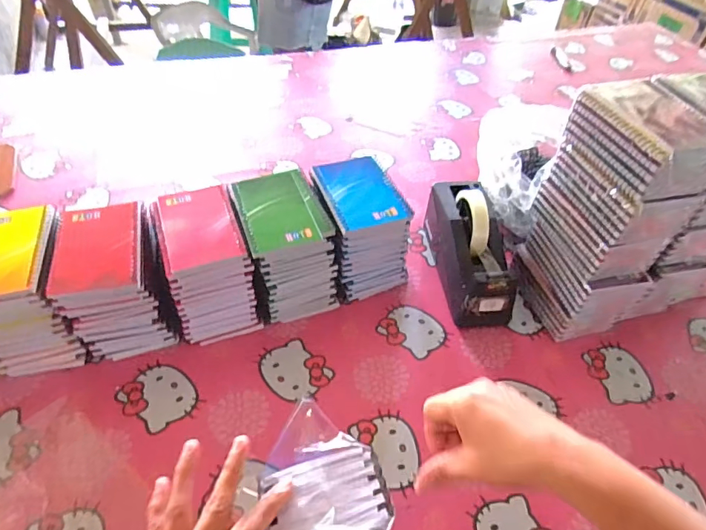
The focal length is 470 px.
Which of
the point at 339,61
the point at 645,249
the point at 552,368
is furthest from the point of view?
the point at 339,61

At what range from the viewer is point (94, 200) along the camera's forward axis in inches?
29.78

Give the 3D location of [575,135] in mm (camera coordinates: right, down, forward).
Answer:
(247, -144, 521)

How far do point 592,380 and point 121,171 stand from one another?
0.797 meters

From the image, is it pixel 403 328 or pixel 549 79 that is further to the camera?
pixel 549 79

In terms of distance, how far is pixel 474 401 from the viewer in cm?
33.7

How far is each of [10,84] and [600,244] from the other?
120.1cm

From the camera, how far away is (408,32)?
233.5 cm

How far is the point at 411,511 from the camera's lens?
1.546 ft

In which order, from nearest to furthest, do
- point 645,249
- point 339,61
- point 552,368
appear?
point 645,249 < point 552,368 < point 339,61

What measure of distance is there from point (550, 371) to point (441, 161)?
0.450 metres

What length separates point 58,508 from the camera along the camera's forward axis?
1.490 ft

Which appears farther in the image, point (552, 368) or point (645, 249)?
point (552, 368)

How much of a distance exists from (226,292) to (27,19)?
1.922 meters

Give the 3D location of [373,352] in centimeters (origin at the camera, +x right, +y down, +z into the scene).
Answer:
(2.6, 11.0, 59.3)

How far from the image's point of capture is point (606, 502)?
0.923ft

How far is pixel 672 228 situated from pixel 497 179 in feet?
0.771

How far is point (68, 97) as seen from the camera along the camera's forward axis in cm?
101.5

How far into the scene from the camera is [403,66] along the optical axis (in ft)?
3.820

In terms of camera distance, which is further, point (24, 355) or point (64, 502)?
point (24, 355)

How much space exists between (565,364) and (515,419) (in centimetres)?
32.3

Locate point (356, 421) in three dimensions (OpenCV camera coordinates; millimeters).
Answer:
(4, 178, 533)

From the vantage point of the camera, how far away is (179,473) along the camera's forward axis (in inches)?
13.60
